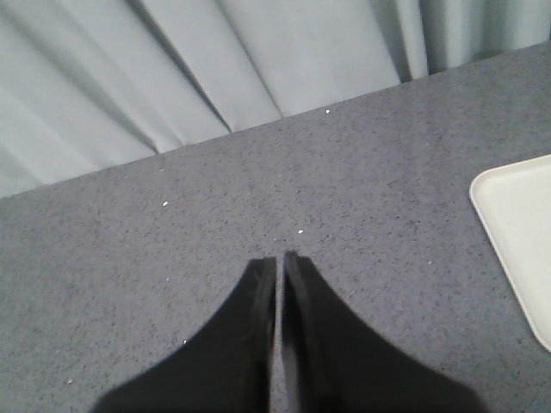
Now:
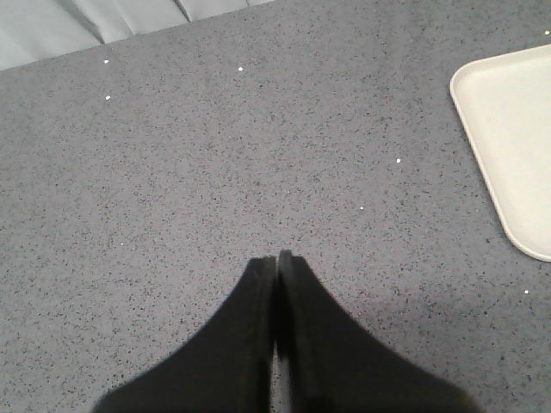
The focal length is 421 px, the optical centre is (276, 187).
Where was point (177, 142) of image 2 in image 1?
[228, 245]
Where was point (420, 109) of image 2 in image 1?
[445, 213]
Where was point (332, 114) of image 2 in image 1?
[365, 217]
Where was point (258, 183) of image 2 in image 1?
hidden
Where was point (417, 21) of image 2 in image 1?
[434, 129]
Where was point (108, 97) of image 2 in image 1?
[165, 203]
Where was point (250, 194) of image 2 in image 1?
hidden
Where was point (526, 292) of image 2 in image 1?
out of view
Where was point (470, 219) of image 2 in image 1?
[500, 320]
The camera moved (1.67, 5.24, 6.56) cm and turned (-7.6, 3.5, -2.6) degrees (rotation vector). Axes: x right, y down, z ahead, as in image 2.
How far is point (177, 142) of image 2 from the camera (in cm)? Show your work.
Same point in image 1: (228, 245)
Lens distortion: small
Without the rotation = (228, 245) rotated by (7.6, -3.5, 2.6) degrees = (201, 186)
Parallax in y = 186 - 142 = 44 px
Pixels from centre = 186 - 187 = -1 px
Depth = (focal length * move down - pixels from centre * move ahead) / parallax = (421 * 5.24 - (-1) * 6.56) / 44 = (2206.04 - (-6.56)) / 44 = 2212.6 / 44 = 50.3 cm
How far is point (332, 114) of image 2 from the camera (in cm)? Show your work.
Same point in image 1: (365, 217)
Lens distortion: small
Without the rotation = (365, 217) rotated by (7.6, -3.5, 2.6) degrees = (338, 164)
Parallax in y = 164 - 114 = 50 px
Pixels from centre = 164 - 187 = -23 px
Depth = (focal length * move down - pixels from centre * move ahead) / parallax = (421 * 5.24 - (-23) * 6.56) / 50 = (2206.04 - (-150.88)) / 50 = 2356.92 / 50 = 47.1 cm
